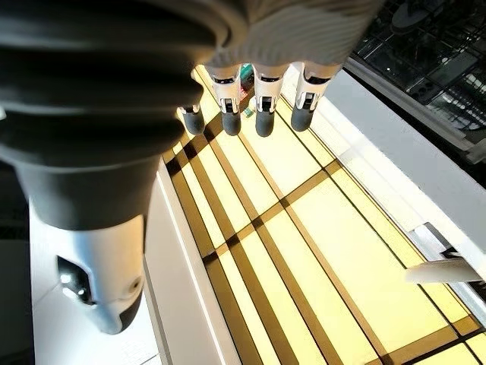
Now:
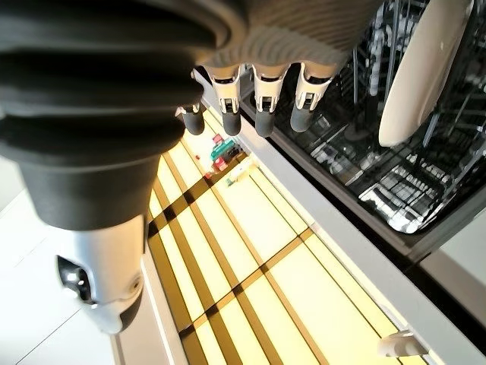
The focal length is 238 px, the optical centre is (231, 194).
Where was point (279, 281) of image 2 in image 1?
[300, 215]
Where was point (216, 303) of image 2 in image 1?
[236, 233]
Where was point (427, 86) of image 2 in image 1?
out of view
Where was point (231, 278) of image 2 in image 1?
[251, 211]
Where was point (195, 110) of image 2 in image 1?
on the gripper
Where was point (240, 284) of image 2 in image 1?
[259, 217]
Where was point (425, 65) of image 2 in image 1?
out of view
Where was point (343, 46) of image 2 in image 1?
on the gripper
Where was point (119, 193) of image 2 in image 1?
on the gripper
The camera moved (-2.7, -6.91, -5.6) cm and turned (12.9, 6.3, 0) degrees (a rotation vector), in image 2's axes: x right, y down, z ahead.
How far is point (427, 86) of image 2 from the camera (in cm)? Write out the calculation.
Match in image 1: out of view, so can't triangulate
Estimated depth: about 24.1 cm
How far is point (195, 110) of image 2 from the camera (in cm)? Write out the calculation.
Match in image 1: it moves with the camera, so can't triangulate
Estimated depth: about 16.2 cm
